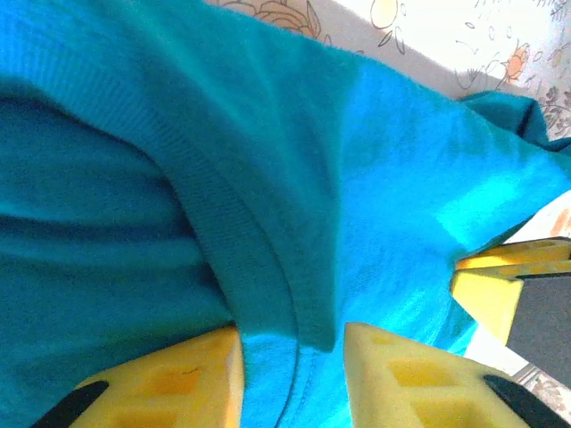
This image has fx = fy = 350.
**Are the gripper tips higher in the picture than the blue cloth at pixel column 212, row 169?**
no

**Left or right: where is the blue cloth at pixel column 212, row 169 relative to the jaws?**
left

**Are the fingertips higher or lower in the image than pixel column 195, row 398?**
higher

